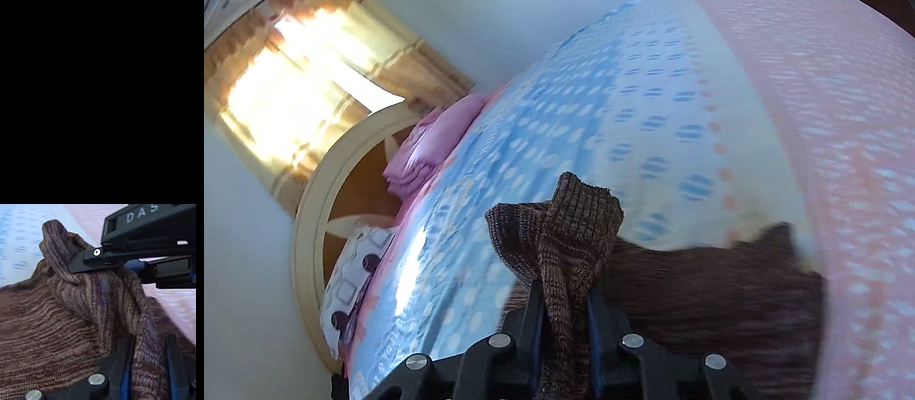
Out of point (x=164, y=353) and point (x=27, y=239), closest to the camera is point (x=164, y=353).
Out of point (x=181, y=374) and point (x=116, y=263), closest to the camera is point (x=181, y=374).
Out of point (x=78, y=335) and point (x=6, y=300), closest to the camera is point (x=78, y=335).
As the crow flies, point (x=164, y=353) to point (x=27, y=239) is 48.3 cm.
